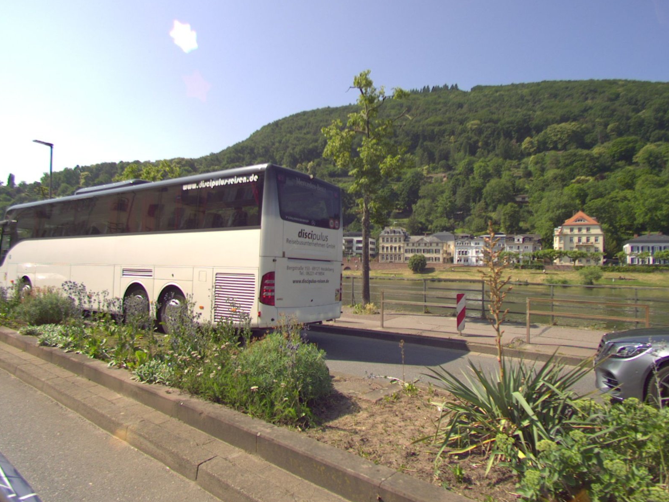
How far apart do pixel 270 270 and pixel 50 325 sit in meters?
4.32

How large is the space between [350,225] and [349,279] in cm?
114

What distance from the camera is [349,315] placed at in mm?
9066

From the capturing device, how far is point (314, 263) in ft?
26.6

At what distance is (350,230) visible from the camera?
30.3ft

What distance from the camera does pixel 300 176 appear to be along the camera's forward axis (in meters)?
7.92

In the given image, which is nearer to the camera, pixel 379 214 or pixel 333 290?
pixel 333 290

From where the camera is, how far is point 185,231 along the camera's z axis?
29.3ft

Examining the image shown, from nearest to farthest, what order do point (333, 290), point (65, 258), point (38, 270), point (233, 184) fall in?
1. point (233, 184)
2. point (333, 290)
3. point (65, 258)
4. point (38, 270)

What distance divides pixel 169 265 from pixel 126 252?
68.3 inches

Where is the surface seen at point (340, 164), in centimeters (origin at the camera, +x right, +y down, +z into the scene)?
(17, -248, 1238)

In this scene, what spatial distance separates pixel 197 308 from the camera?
329 inches

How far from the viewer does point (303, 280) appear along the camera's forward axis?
781 centimetres

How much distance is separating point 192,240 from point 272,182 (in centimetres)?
227

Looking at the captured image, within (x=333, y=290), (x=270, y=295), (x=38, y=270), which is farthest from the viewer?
(x=38, y=270)

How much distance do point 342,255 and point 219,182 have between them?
2898 mm

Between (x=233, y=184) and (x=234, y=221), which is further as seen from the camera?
(x=234, y=221)

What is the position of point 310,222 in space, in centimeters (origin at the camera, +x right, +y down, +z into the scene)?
(-46, -51, 800)

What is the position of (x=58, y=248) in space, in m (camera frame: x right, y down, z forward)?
(-7.77, -0.06, 11.80)

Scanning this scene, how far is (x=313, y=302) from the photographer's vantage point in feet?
26.4

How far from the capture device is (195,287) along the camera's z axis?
27.4 ft

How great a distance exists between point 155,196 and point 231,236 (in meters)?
2.83
